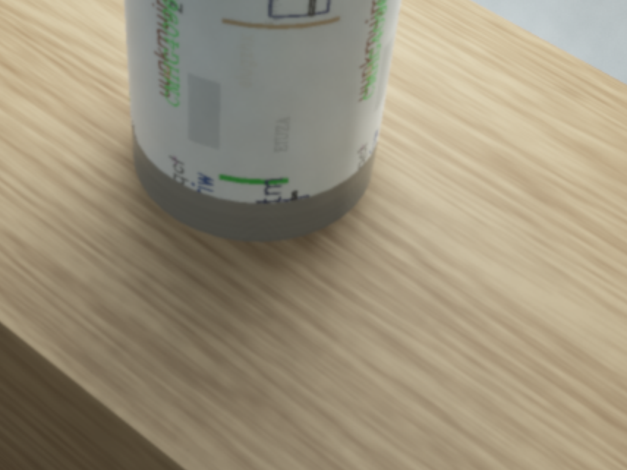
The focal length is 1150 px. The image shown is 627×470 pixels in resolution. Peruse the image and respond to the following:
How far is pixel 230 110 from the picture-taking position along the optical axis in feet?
0.86

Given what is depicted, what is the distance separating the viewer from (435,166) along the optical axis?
0.32 m

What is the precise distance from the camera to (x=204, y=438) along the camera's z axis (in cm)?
25.9

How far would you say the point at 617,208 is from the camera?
0.32m

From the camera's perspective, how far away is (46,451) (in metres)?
0.31

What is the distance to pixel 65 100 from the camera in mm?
327
